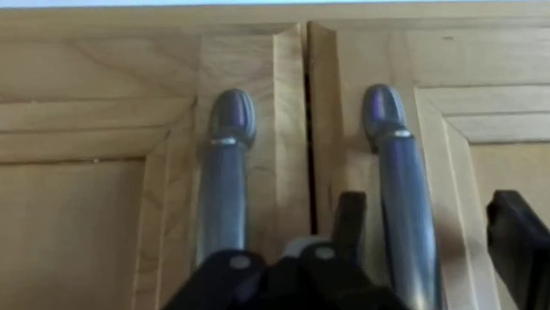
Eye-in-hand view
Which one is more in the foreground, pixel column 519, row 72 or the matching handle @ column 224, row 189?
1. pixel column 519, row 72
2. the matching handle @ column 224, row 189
2
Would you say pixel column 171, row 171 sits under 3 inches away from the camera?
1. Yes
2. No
2
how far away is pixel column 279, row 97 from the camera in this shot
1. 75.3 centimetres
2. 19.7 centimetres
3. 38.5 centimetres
2
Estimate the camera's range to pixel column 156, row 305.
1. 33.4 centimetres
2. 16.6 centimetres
2
